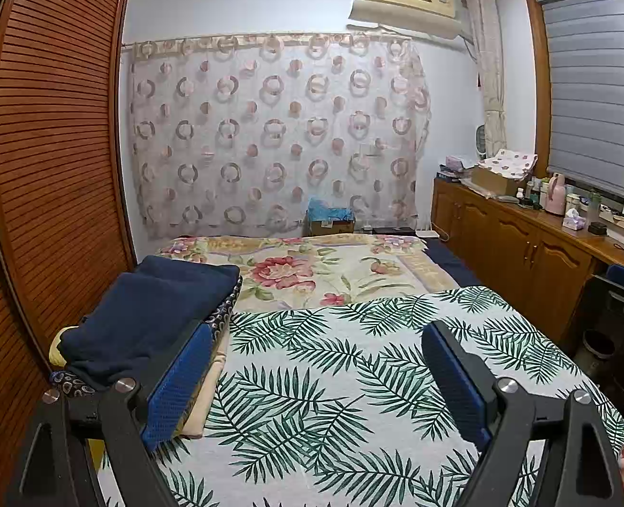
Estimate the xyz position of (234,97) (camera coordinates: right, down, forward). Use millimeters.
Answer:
(-534, -1063, 1746)

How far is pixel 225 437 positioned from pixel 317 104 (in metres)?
2.012

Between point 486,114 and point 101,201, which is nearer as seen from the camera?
point 101,201

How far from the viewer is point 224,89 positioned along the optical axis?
5.612 feet

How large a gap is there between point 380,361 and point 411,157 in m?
1.994

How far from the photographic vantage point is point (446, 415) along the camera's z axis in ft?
0.859

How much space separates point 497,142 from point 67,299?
252.5 centimetres

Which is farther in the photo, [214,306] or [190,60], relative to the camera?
[190,60]

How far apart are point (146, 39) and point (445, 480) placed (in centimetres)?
255.0

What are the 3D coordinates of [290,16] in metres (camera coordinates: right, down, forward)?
(-0.160, -1.655, 1.555)

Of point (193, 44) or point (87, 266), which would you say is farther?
point (193, 44)

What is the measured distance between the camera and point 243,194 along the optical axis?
6.628 ft

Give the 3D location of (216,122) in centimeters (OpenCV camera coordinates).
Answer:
(-66.3, -89.7, 179.6)

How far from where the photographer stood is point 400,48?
5.570 ft

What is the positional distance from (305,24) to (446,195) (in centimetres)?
163.9

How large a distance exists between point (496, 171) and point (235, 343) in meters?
1.847

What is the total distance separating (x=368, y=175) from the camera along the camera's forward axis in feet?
6.768

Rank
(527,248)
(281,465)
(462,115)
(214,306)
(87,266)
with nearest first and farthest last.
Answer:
(281,465)
(214,306)
(87,266)
(527,248)
(462,115)

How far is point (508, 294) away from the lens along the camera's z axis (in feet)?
4.670

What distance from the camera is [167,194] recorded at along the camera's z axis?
1.937m

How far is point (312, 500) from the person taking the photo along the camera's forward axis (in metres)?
0.185

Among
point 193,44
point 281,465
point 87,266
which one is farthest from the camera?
point 193,44

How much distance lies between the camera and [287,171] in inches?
78.96
